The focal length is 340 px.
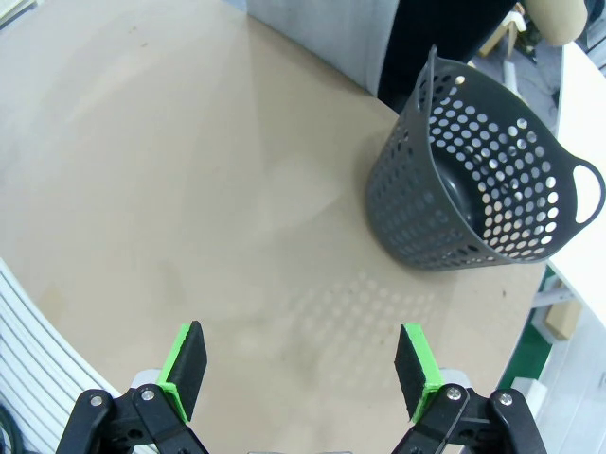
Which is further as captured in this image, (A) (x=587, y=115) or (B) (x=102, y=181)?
(A) (x=587, y=115)

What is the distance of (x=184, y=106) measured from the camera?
46.7cm

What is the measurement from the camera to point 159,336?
14.92 inches

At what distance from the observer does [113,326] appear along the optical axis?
36.8 cm

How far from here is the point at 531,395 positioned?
1114 mm

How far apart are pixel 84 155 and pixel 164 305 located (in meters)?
0.248

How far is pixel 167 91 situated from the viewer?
468 mm

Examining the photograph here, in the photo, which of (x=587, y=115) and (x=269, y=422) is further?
(x=587, y=115)

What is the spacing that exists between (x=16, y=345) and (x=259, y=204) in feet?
1.308

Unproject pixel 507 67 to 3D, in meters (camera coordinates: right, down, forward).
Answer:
(1.413, -1.150, 1.864)

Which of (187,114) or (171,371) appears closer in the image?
(171,371)

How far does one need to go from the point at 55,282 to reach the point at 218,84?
1.233 ft

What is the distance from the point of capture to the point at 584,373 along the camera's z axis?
110.8cm

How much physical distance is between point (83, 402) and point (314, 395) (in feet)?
1.212

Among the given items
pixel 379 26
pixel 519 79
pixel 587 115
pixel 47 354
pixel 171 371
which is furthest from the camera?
pixel 519 79

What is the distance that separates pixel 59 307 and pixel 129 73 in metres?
0.374

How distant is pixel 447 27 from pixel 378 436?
0.608 meters

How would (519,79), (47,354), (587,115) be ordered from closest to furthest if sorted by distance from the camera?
(47,354), (587,115), (519,79)

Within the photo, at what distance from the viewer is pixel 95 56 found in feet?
1.505

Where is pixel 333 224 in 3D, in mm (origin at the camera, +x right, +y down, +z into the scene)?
(42, -13, 467)

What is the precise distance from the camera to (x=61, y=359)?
338mm

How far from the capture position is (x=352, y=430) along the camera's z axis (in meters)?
0.398

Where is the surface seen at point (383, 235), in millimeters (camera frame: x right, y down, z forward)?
(107, 3, 448)
